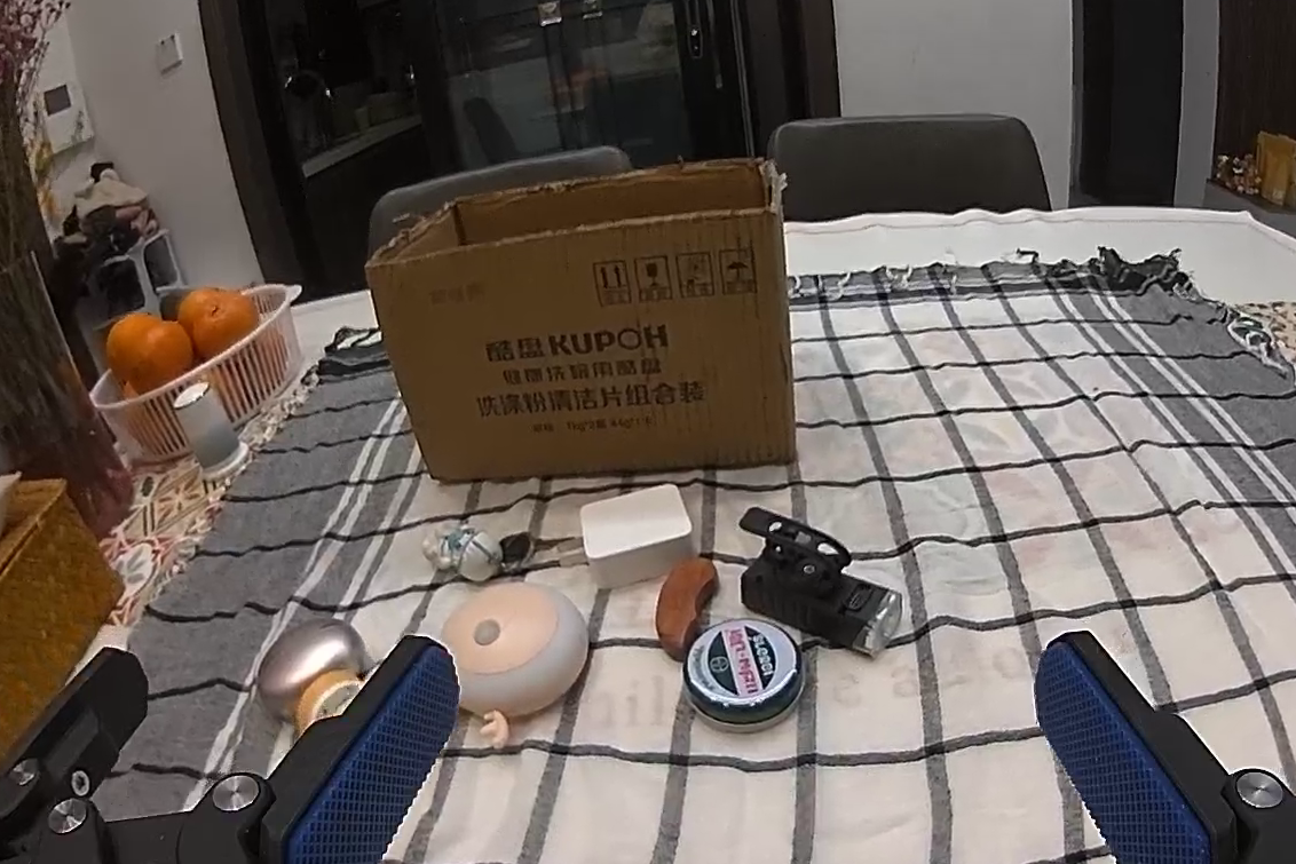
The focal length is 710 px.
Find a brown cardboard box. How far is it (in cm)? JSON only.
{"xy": [597, 325], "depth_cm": 36.3}
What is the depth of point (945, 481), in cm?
38.9
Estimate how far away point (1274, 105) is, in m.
2.08
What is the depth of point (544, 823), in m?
0.24
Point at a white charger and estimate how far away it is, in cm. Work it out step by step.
Position in the image: (634, 537)
Opposite edges: (584, 550), (692, 522)
Span in pixels = sqrt((692 - 584)**2 + (550 - 522)**2) = 112 px
Real span ~ 5.5 cm
Depth = focal length * real span / span in pixels = 710 * 5.5 / 112 = 34.9 cm
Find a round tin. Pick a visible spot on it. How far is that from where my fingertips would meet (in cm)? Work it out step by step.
Where the fingertips would meet: pixel (750, 633), depth ~ 12.9 cm
Round tin: pixel (743, 671), depth ~ 27.4 cm
Forward = object depth - fingertip depth = 27.4 - 12.9 = 14.5 cm
Right of the fingertips ~ -0.1 cm
Down from the fingertips ~ 5.7 cm
Total distance = sqrt(forward**2 + right**2 + down**2) = sqrt(14.5**2 + (-0.1)**2 + 5.7**2) = 15.6 cm
